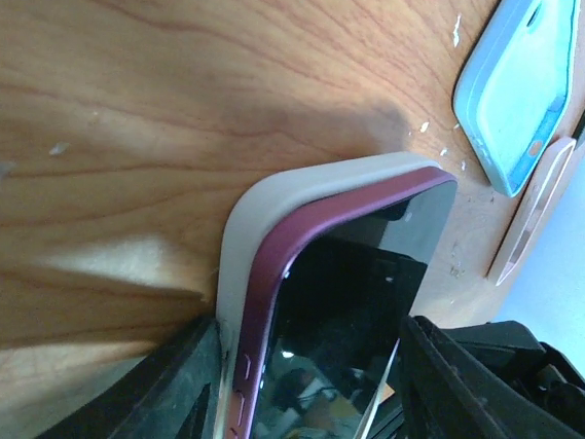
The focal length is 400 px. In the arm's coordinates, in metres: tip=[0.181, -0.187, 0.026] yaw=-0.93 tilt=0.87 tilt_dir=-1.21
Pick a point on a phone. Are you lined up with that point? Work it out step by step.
Phone: at (329, 244)
Spot straight below the gripper: (309, 340)
Gap right in the picture ≈ 0.004 m
Gap up in the picture ≈ 0.030 m
Picture right, in the arm's axes = (cos(yaw), sin(yaw)) = (cos(-0.93), sin(-0.93)) = (0.598, -0.802)
Picture up, in the arm's axes = (-sin(yaw), cos(yaw)) = (0.802, 0.598)
Move = gap right × picture right + gap up × picture up = 0.004 × (0.598, -0.802) + 0.030 × (0.802, 0.598) = (0.026, 0.015) m
Target = tip + move = (0.181, -0.187) + (0.026, 0.015) = (0.207, -0.172) m
Distance to move = √(0.026² + 0.015²) = 0.030 m
Lined up (within 0.02 m)? 0.030 ≥ 0.02, so no
